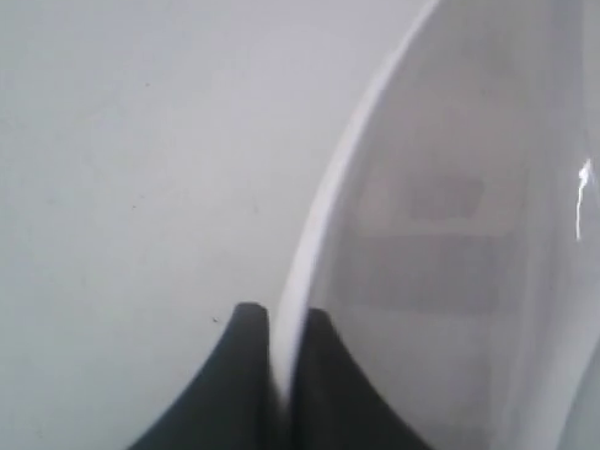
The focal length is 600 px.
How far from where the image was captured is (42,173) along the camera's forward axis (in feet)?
0.644

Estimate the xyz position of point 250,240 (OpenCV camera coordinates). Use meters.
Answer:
(-0.019, 0.006, 0.227)

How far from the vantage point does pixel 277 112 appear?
9.22 inches

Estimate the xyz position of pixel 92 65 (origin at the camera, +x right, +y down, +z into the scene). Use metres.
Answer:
(-0.070, -0.054, 0.203)

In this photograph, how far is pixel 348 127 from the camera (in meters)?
0.245

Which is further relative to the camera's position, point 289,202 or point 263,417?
point 289,202

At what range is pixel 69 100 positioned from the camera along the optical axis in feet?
0.656

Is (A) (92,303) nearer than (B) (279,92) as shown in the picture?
Yes

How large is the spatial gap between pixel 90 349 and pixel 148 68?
99 millimetres

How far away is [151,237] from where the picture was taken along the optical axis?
21.2 centimetres

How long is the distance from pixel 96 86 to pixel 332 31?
9.7cm

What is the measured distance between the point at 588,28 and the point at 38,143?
10.65 inches

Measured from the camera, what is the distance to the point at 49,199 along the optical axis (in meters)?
0.197

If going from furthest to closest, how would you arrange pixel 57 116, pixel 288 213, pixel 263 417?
pixel 288 213 → pixel 57 116 → pixel 263 417

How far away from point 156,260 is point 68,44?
7.7 centimetres

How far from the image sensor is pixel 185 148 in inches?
8.57

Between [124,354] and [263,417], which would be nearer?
[263,417]

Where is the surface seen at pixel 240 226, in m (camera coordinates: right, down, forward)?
(-0.022, 0.001, 0.225)

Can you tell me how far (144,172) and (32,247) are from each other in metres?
0.044

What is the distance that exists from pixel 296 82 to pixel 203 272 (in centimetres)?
8.3

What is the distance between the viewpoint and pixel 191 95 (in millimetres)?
219

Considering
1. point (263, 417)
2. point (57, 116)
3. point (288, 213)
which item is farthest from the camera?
point (288, 213)

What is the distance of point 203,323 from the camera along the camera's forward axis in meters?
0.220
